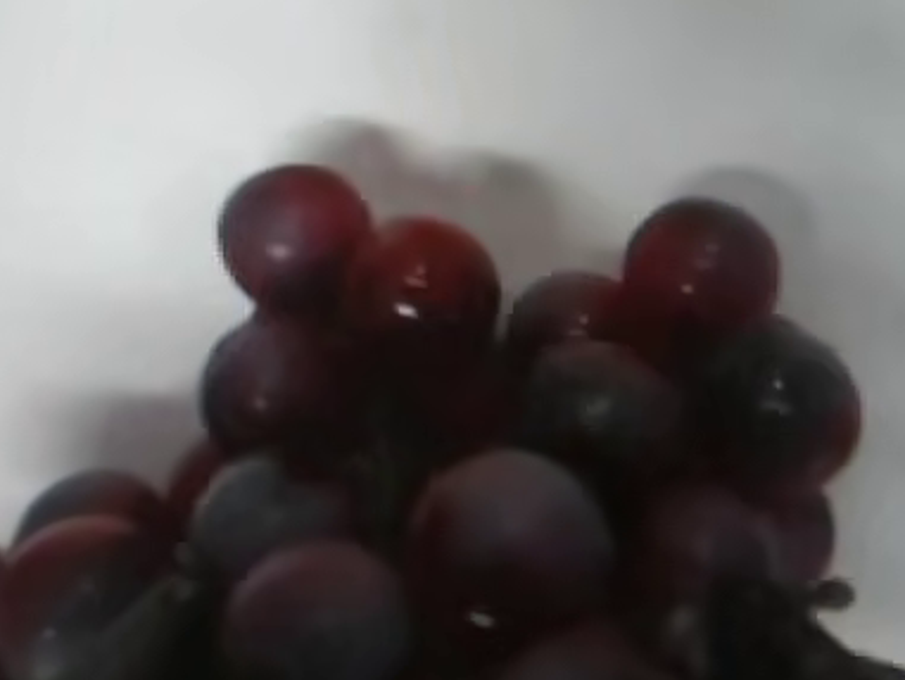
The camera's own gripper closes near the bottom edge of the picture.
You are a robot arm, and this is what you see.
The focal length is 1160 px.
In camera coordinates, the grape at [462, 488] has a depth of 11.4 centimetres.
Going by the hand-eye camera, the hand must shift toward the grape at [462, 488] up.
